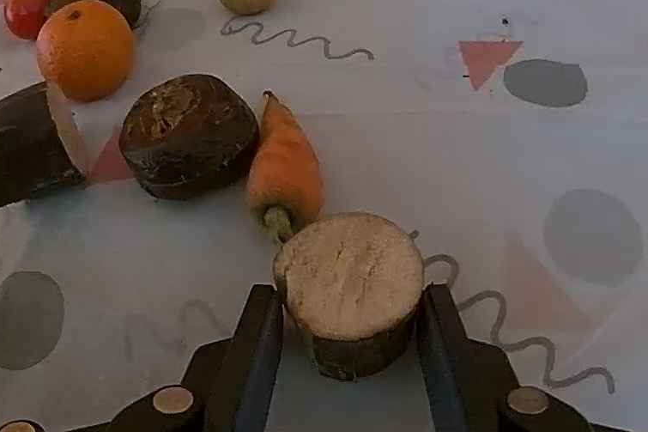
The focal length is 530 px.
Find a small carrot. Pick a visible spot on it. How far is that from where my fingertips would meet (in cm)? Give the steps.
Where the fingertips would meet: pixel (351, 304), depth ≈ 12.9 cm
Small carrot: pixel (285, 173), depth ≈ 13.5 cm
Ahead = object depth - fingertip depth = 13.5 - 12.9 = 0.6 cm
Right of the fingertips ≈ -1.7 cm
Down from the fingertips ≈ -3.2 cm
Total distance = √(ahead² + right² + down²) = √(0.6² + (-1.7)² + (-3.2)²) = 3.7 cm
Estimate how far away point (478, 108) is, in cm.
16.9
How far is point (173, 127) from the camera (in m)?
0.144
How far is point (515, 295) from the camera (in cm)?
12.5
